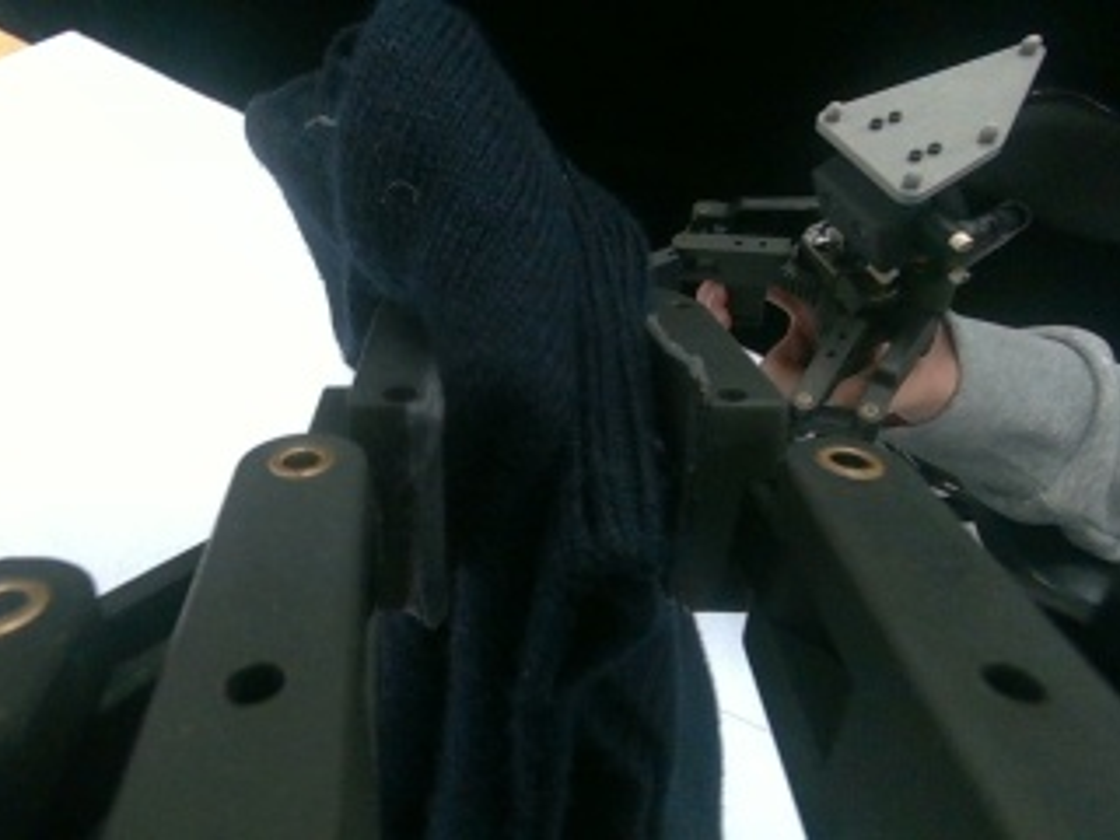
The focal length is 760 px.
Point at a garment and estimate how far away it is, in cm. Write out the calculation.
Position in the image: (1079, 439)
Edges: (1044, 524), (1113, 363)
Size in the image = √((1113 − 1044)² + (524 − 363)²) = 175 px
Actual size ≈ 7.5 cm
Depth = focal length × actual size ÷ size in the image = 760 × 7.5 ÷ 175 = 32.6 cm
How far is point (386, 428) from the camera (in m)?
0.085
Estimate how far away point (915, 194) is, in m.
0.242
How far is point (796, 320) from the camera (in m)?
0.317
